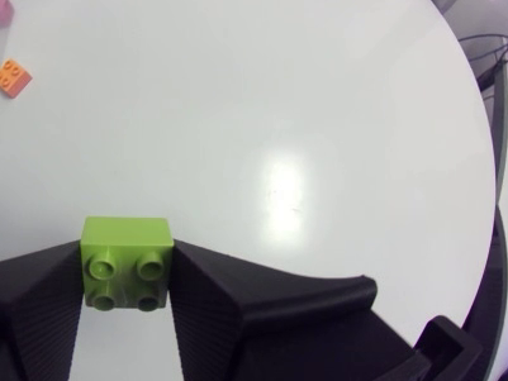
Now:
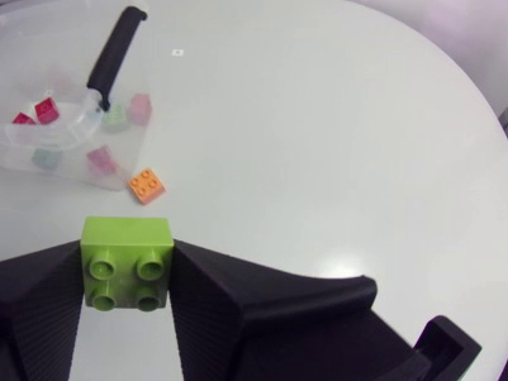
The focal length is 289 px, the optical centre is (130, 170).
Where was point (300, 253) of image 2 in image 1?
[193, 108]
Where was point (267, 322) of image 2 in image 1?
on the gripper
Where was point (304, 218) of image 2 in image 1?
[190, 71]
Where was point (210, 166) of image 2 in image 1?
[76, 43]
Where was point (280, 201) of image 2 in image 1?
[158, 59]
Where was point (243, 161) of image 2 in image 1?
[111, 30]
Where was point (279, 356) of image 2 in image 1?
on the gripper
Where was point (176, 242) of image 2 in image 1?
on the gripper
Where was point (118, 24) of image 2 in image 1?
out of view
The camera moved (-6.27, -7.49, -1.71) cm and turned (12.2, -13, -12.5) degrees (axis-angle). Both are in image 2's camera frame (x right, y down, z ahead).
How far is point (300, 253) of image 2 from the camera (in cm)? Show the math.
Same point in image 1: (193, 108)
Lens distortion: too large to triangulate
Depth by eye ≈ 26.9 cm
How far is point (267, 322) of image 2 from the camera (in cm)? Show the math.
Same point in image 1: it moves with the camera, so can't triangulate
Depth by eye ≈ 3.7 cm
